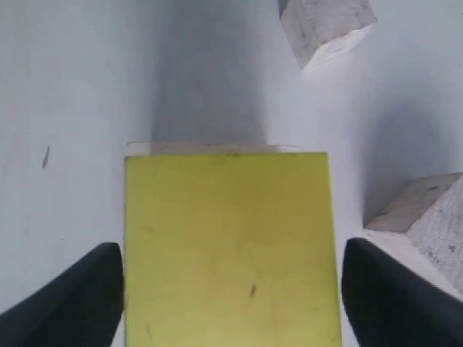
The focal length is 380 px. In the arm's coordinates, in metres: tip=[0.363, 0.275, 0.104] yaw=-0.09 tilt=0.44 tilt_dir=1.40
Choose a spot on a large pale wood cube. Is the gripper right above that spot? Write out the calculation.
Large pale wood cube: at (324, 24)
Spot straight below the gripper: (232, 270)
Error right in the image ~ 0.060 m
Error up in the image ~ 0.126 m
Image right, in the arm's axes = (cos(yaw), sin(yaw)) = (cos(-0.09), sin(-0.09)) = (0.996, -0.090)
Image up, in the arm's axes = (-sin(yaw), cos(yaw)) = (0.090, 0.996)
Move = error right * image right + error up * image up = 0.060 * (0.996, -0.090) + 0.126 * (0.090, 0.996) = (0.071, 0.120) m
Goal = tip + move = (0.363, 0.275) + (0.071, 0.120) = (0.434, 0.395) m
Length of the move = sqrt(0.071**2 + 0.120**2) = 0.139 m
Lined up (within 0.02 m)? 0.139 >= 0.02, so no
